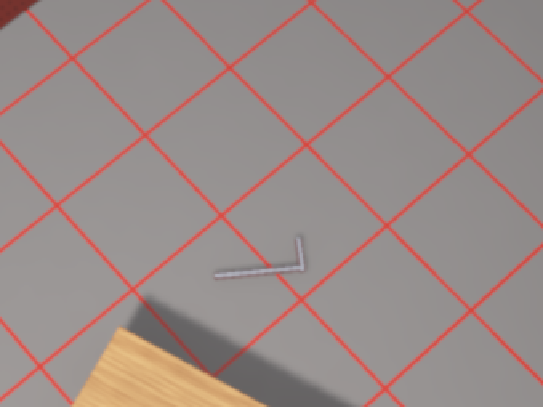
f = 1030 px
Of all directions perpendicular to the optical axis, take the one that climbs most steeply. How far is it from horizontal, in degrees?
22 degrees
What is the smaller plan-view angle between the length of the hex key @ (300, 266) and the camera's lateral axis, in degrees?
7 degrees
